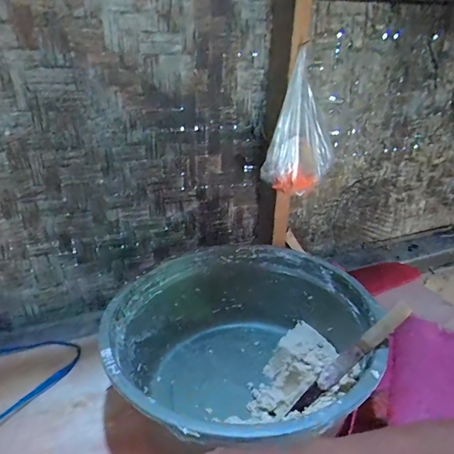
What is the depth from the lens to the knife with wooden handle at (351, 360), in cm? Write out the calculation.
Opposite edges: (287, 414), (408, 306)
Actual span across the line of sight ≈ 21.8 cm
Span in the image = sqrt((408 - 287)^2 + (414 - 306)^2) = 162 px
Focal length ≈ 380 px
Distance = focal length * actual span / span in the image = 380 * 21.8 / 162 = 51.1 cm
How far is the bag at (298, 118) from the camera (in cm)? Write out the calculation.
Opposite edges: (308, 43), (264, 181)
Actual span across the line of sight ≈ 32.9 cm
Span in the image = sqrt((308 - 264)^2 + (181 - 43)^2) = 145 px
Distance = focal length * actual span / span in the image = 380 * 32.9 / 145 = 86.2 cm
